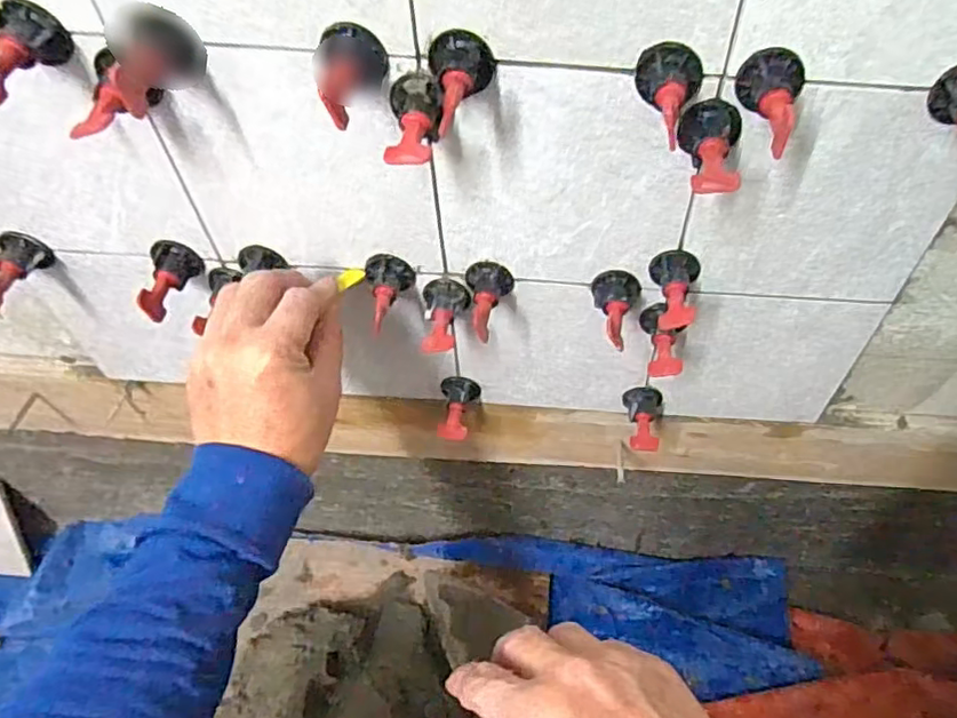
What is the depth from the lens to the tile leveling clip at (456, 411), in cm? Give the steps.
Edges: (461, 376), (457, 441)
True span across the line of sight: about 5.2 cm
Span in the image = sqrt((461 - 457)^2 + (441 - 376)^2) = 65 px
Focal length: about 670 px
Distance = focal length * true span / span in the image = 670 * 5.2 / 65 = 53.6 cm
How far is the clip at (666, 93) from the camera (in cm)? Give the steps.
Edges: (670, 40), (670, 149)
True span across the line of sight: about 5.1 cm
Span in the image = 149 - 40 = 109 px
Distance = focal length * true span / span in the image = 670 * 5.1 / 109 = 31.3 cm
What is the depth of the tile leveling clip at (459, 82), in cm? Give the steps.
Edges: (433, 39), (446, 133)
True span across the line of sight: about 4.5 cm
Span in the image = sqrt((446 - 433)^2 + (133 - 39)^2) = 95 px
Distance = focal length * true span / span in the image = 670 * 4.5 / 95 = 31.7 cm
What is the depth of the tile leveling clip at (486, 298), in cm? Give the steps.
Edges: (508, 269), (475, 335)
True span across the line of sight: about 4.8 cm
Span in the image = sqrt((508 - 475)^2 + (335 - 269)^2) = 74 px
Distance = focal length * true span / span in the image = 670 * 4.8 / 74 = 43.5 cm
